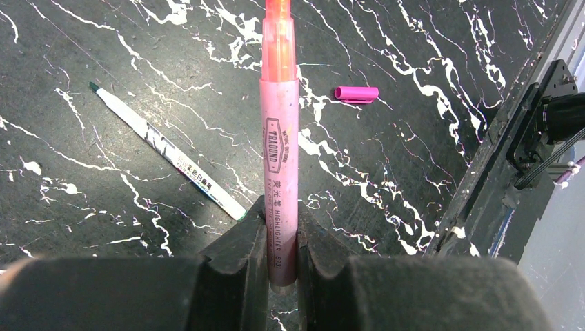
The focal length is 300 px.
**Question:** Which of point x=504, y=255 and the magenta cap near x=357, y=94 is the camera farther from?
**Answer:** Point x=504, y=255.

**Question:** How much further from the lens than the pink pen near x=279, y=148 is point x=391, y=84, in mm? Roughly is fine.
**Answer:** 207 millimeters.

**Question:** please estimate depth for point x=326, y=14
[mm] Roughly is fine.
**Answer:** 262 millimeters.

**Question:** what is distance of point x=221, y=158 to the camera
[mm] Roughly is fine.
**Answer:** 219 millimeters.

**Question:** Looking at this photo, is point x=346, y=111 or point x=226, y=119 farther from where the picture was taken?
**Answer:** Point x=346, y=111.

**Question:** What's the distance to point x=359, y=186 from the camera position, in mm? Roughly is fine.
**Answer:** 275 millimeters.

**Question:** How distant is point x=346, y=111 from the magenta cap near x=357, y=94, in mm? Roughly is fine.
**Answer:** 18 millimeters.

